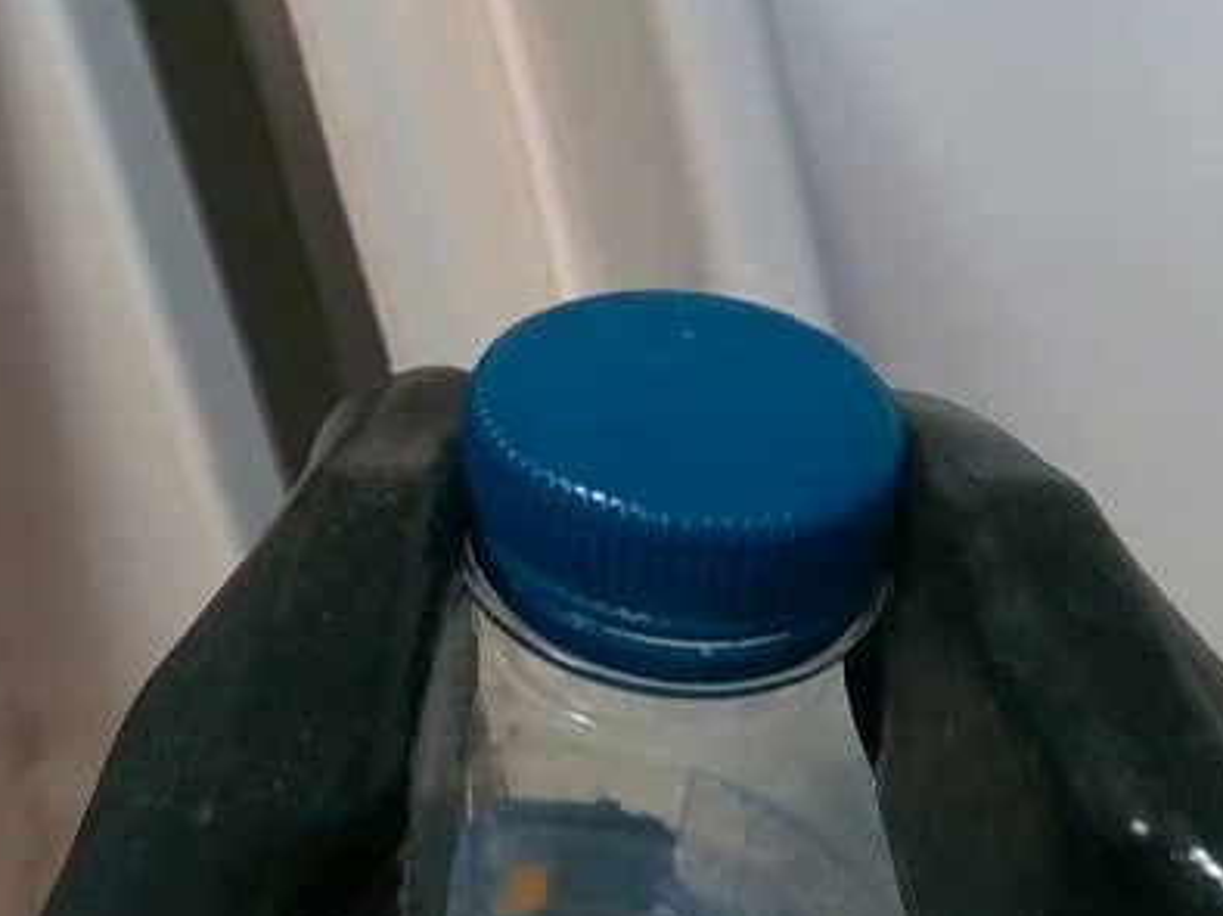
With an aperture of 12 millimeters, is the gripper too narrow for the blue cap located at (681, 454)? Yes
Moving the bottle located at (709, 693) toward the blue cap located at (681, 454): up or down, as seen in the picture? up
